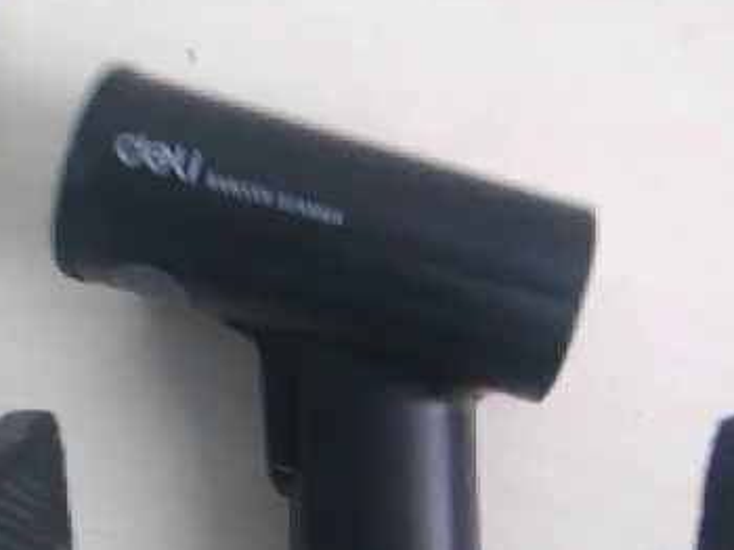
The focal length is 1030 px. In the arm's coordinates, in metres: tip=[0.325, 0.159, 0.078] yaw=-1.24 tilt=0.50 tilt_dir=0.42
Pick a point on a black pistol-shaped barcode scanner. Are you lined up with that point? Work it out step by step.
Black pistol-shaped barcode scanner: at (326, 265)
Where the gripper would land: (389, 425)
Offset right in the image ≈ -0.011 m
Offset up in the image ≈ 0.028 m
Image right, in the arm's axes = (cos(yaw), sin(yaw)) = (cos(-1.24), sin(-1.24)) = (0.325, -0.946)
Image up, in the arm's axes = (-sin(yaw), cos(yaw)) = (0.946, 0.325)
Move = offset right × image right + offset up × image up = -0.011 × (0.325, -0.946) + 0.028 × (0.946, 0.325) = (0.023, 0.020) m
Target = tip + move = (0.325, 0.159) + (0.023, 0.020) = (0.348, 0.179) m
Distance to move = √(0.023² + 0.020²) = 0.030 m
Lined up (within 0.02 m)? 0.030 ≥ 0.02, so no
